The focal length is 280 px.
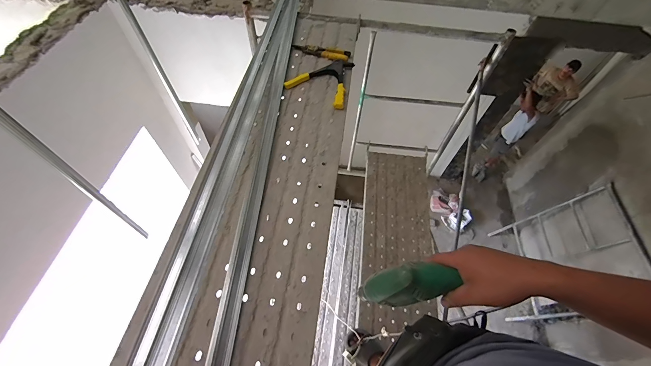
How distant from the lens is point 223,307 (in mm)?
580

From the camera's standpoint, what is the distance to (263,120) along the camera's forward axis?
2.993 ft

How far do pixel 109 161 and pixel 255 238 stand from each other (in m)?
1.756

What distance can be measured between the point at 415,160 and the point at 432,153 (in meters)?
0.170

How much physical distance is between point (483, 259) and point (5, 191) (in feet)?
7.340

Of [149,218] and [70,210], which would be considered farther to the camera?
[149,218]

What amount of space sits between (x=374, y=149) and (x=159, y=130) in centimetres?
171.4

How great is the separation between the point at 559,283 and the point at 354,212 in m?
2.189

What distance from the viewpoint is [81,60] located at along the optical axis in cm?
156.1

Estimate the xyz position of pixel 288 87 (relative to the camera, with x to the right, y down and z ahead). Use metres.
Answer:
(-0.133, -0.340, 0.998)

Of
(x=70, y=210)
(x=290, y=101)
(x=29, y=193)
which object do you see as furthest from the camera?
(x=70, y=210)

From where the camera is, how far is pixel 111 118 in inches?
72.33

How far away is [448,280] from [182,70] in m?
2.128

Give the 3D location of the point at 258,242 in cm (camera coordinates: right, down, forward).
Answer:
(-16.6, 14.7, 68.8)

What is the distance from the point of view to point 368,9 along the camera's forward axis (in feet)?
5.762

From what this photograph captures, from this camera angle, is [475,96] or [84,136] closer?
[475,96]

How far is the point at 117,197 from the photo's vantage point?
2.043 metres

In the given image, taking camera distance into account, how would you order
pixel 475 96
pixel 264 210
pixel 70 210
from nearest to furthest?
pixel 264 210, pixel 475 96, pixel 70 210

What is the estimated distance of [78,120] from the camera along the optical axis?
63.28 inches

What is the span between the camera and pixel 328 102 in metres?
0.977

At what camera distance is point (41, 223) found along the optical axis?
1640 millimetres

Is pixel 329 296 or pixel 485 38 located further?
pixel 329 296

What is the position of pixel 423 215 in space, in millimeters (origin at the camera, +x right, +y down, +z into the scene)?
(579, 191, 1643)
